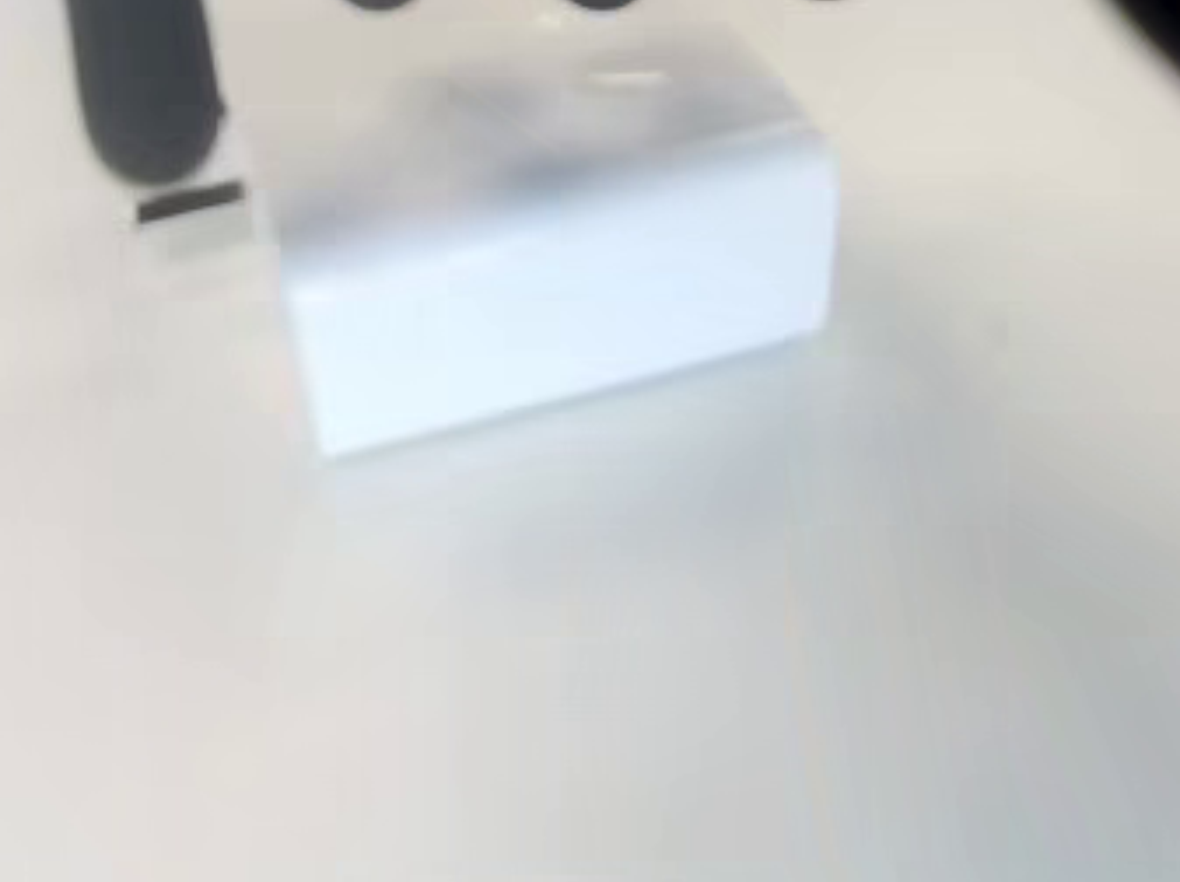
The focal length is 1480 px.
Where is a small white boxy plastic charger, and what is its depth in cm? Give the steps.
Position in the image: (579, 215)
Opposite edges: (284, 285), (823, 144)
Size in pixels = √((823 − 284)² + (285 − 144)²) = 557 px
Actual size ≈ 6.5 cm
Distance from the camera = focal length × actual size ÷ size in pixels = 1480 × 6.5 ÷ 557 = 17.3 cm
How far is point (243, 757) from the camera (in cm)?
14.4
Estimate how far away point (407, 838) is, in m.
0.137
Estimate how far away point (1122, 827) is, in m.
0.133
